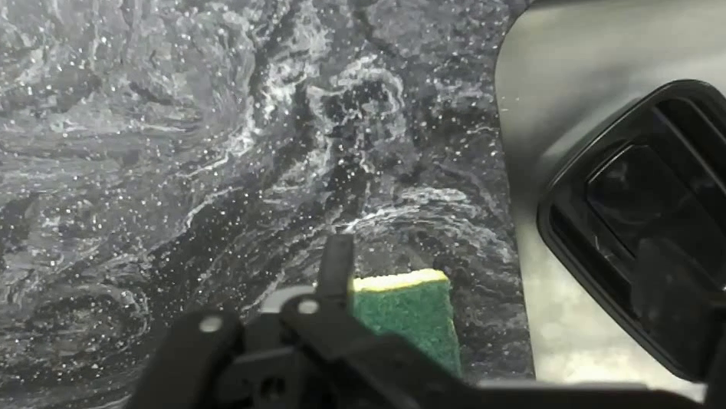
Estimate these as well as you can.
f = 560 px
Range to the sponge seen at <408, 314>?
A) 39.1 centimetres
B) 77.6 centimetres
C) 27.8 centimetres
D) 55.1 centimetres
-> C)
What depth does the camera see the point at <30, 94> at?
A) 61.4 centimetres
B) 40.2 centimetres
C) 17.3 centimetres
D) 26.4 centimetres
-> D)
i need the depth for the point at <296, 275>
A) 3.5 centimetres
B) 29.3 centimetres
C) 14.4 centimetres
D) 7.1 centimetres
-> B)
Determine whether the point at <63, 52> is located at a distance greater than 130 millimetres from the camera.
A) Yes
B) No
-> A)
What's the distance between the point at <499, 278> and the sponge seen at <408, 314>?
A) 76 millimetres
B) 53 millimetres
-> B)
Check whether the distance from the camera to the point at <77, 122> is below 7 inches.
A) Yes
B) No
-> B)
